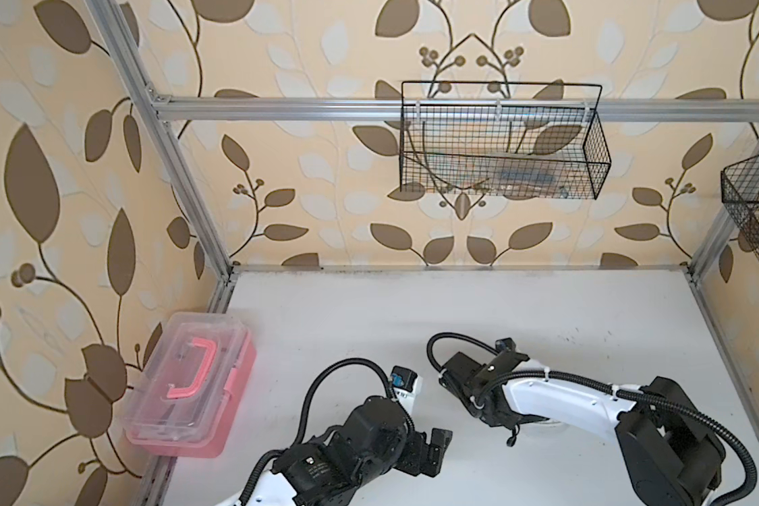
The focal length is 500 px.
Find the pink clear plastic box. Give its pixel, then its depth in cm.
(190, 400), 88.3 cm
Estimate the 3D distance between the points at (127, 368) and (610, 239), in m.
1.061
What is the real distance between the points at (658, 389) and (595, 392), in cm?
6.7
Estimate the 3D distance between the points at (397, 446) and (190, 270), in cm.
79.8
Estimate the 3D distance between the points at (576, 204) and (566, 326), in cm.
27.8
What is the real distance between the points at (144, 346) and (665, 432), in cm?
90.6
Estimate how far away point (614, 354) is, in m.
1.069
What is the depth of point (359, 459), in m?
0.582
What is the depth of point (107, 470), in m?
0.843
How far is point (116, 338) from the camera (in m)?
0.864
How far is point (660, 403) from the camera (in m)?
0.551
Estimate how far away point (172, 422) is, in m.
0.885
